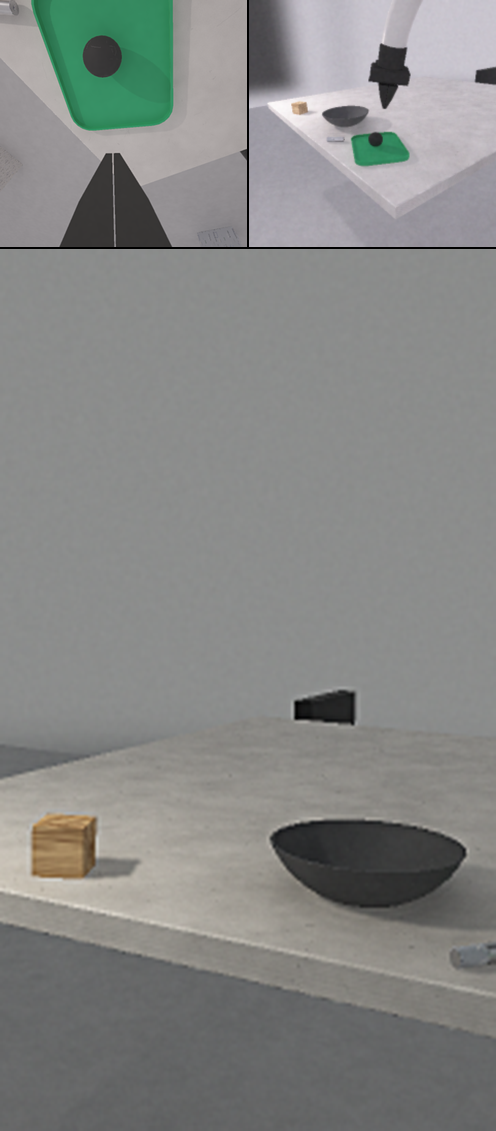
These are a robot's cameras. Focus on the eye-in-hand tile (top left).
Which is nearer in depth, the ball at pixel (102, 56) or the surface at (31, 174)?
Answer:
The ball at pixel (102, 56) is closest.
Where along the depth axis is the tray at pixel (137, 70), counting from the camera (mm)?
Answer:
Close to 189 millimetres.
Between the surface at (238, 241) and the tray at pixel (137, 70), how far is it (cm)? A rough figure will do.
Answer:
231 centimetres
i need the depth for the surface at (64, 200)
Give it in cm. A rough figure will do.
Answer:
Close to 193 centimetres.
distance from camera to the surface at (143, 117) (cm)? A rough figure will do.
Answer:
22 centimetres, roughly.
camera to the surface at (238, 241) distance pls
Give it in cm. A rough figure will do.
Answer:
173 centimetres or so.
